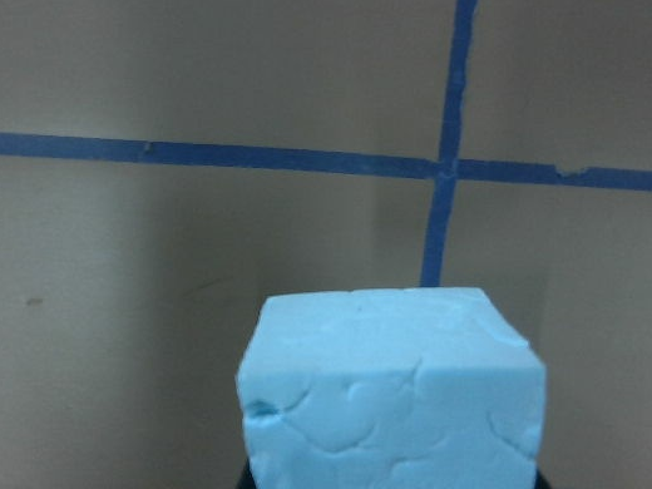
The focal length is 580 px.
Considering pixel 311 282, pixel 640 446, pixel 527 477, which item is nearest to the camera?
pixel 527 477

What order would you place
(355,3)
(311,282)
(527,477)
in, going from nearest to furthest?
(527,477)
(355,3)
(311,282)

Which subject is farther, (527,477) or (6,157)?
(6,157)

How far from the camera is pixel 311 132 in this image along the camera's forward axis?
0.271m

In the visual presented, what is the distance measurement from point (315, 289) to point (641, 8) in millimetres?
204

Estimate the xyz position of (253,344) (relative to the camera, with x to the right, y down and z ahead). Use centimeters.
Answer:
(-1.7, 2.3, 13.4)

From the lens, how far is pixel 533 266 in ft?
0.954

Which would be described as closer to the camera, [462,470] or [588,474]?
[462,470]

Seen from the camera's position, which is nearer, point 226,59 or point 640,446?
point 226,59

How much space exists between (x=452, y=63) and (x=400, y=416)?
0.197 m

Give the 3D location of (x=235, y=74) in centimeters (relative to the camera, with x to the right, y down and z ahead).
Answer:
(-4.1, -7.7, 26.4)

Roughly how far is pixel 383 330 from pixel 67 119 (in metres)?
0.193

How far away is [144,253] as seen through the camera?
275 millimetres

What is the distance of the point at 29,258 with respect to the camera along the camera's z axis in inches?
10.70

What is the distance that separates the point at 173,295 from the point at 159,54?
11.0 centimetres

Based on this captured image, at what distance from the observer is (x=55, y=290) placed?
0.275 metres

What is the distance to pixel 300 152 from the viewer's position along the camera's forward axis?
0.892 feet

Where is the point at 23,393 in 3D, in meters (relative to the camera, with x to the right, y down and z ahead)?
(-0.147, 0.072, 0.283)

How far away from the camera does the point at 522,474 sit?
119mm

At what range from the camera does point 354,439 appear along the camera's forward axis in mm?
120

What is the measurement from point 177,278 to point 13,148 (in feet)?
0.303

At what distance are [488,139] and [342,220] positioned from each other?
0.079 metres

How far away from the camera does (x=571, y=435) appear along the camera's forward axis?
1.018ft
